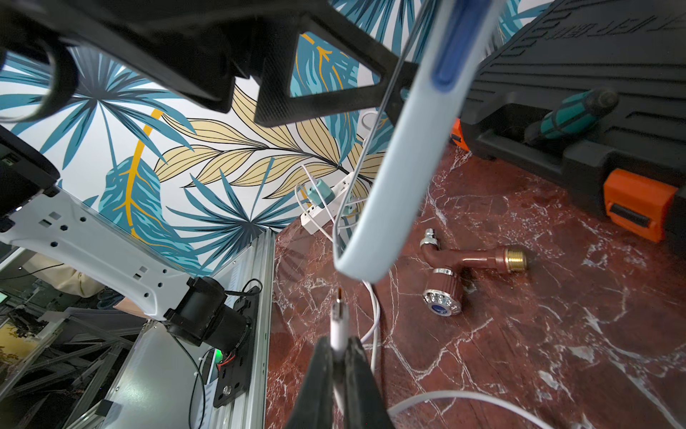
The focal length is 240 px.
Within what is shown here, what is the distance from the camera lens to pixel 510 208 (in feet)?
0.96

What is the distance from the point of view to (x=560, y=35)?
312 millimetres

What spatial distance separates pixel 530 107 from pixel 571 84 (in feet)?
0.12

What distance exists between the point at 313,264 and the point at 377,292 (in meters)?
0.17

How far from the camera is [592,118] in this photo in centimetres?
19.0

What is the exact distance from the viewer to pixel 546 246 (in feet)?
0.79

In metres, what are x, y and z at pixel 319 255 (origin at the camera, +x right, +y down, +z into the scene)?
(-0.034, 0.081, 0.476)

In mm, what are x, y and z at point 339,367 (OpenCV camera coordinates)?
(1, 49, 81)

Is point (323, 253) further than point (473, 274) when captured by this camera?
Yes

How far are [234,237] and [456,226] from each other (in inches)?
24.07

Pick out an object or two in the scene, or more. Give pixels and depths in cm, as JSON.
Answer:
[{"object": "white power strip", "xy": [322, 207], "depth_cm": 52.1}]

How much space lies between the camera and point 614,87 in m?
0.22

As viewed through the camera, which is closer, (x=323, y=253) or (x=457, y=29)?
(x=457, y=29)

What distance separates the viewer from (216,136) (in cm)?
57.6

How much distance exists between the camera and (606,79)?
22.9 cm

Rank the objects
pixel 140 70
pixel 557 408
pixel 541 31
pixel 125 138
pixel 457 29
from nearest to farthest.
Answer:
1. pixel 457 29
2. pixel 140 70
3. pixel 557 408
4. pixel 541 31
5. pixel 125 138

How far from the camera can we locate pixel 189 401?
433mm

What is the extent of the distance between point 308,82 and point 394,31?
0.22 m
